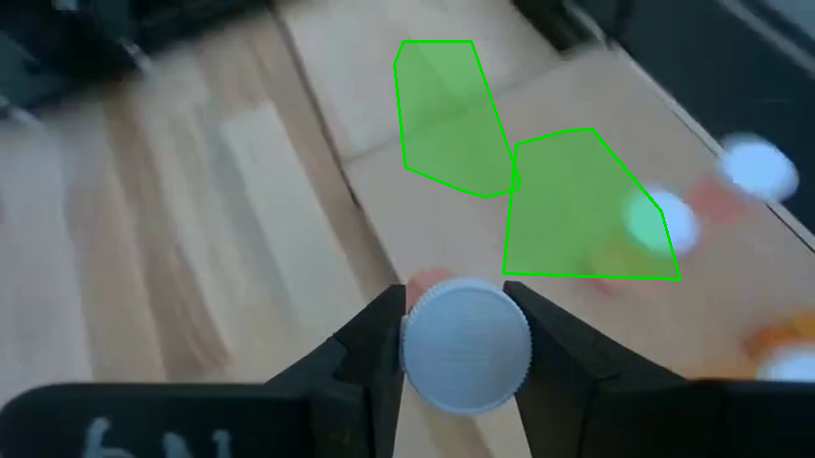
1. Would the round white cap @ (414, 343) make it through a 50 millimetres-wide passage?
Yep.
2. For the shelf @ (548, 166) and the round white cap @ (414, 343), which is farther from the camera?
The shelf.
